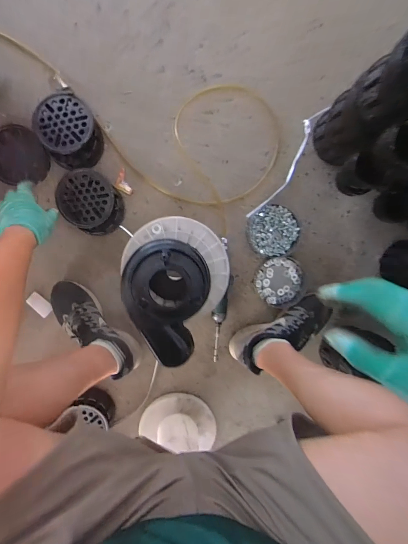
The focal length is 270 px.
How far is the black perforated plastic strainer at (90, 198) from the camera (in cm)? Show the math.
Endpoints: (55, 202), (124, 202)
True size ≈ 17.0 cm
Size in pixels = 124 - 55 = 69 px
Depth = focal length × true size / size in pixels = 270 × 17.0 / 69 = 66.5 cm
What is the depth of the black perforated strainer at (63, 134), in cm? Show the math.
Endpoints: (46, 96), (94, 166)
True size ≈ 19.7 cm
Size in pixels = √((94 - 46)² + (166 - 96)²) = 85 px
Depth = focal length × true size / size in pixels = 270 × 19.7 / 85 = 62.6 cm
